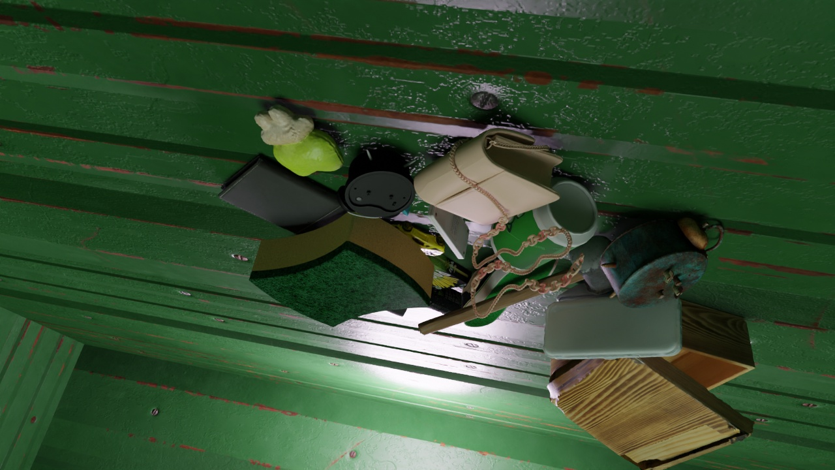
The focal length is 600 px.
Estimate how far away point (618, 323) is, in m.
0.854
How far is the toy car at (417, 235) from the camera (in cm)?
95.3
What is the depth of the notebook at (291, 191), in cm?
93.6
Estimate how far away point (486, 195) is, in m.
0.610
